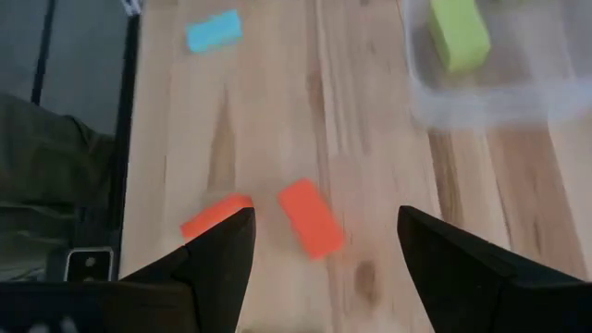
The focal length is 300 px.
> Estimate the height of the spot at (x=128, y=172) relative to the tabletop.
around 0.0 cm
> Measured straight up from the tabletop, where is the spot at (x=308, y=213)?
around 2.9 cm
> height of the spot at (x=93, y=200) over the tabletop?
around 1.7 cm
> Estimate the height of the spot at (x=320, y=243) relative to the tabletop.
around 2.7 cm
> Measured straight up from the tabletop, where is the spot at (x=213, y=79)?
around 0.0 cm
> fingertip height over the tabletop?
around 15.6 cm
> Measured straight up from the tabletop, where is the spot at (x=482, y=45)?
around 3.4 cm
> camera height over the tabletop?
around 26.5 cm
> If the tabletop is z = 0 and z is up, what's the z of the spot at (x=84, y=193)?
around 2.1 cm
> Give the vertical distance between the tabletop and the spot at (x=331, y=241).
around 2.6 cm
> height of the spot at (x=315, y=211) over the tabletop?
around 2.8 cm
